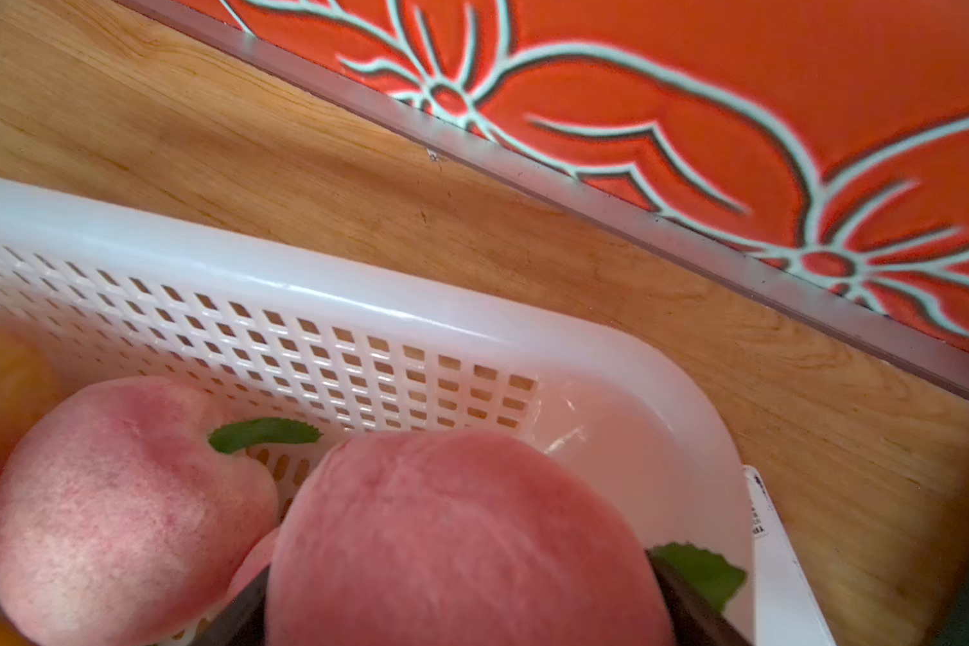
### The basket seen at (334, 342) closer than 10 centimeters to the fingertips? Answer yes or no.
yes

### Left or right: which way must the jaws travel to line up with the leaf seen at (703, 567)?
right

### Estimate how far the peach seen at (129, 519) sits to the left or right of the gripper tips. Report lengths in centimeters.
left: 9.5 centimeters

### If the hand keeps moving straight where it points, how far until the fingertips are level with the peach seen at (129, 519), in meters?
0.024 meters

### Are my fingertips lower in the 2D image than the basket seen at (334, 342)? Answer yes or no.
yes

